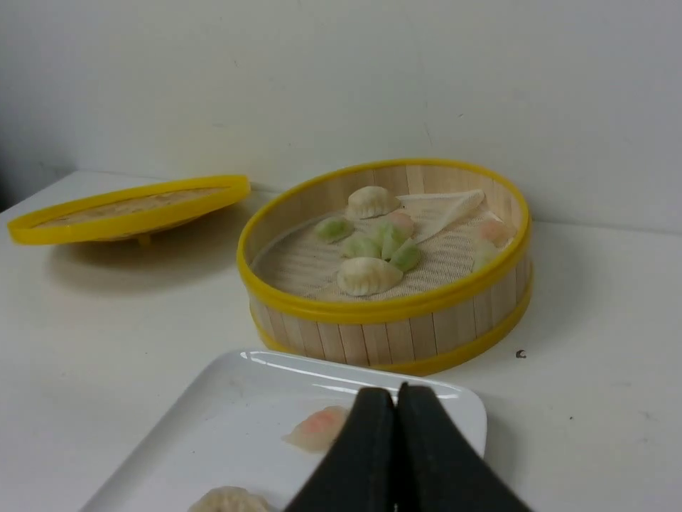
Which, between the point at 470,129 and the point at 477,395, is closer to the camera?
the point at 477,395

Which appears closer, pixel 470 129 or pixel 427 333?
pixel 427 333

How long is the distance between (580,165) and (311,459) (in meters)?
0.376

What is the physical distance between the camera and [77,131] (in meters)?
0.955

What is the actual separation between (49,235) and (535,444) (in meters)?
0.498

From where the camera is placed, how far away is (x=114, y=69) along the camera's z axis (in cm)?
84.5

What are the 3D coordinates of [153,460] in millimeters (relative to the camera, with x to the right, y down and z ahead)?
(-137, 150, 478)

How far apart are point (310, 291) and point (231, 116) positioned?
31.1cm

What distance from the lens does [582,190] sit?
626 millimetres

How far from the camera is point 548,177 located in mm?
636

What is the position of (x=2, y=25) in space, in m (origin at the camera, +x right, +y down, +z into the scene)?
(-0.457, -0.311, 0.904)

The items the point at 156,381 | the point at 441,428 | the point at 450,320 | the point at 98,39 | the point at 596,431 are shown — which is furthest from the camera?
the point at 98,39

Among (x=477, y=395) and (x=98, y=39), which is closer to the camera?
(x=477, y=395)

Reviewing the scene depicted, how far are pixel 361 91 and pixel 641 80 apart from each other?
10.82 inches

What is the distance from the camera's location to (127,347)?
23.96 inches

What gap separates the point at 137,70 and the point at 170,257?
259 millimetres

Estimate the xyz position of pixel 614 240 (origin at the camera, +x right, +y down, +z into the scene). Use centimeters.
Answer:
(26.4, -1.5, 61.1)

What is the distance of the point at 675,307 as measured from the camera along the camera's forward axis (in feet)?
1.692

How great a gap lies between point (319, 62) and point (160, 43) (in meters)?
0.216

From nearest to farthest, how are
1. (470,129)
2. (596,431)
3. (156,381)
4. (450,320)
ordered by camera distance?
(596,431) < (450,320) < (156,381) < (470,129)

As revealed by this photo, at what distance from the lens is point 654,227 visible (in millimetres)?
610

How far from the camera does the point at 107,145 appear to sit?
94.4cm

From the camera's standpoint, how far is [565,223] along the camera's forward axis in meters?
0.653
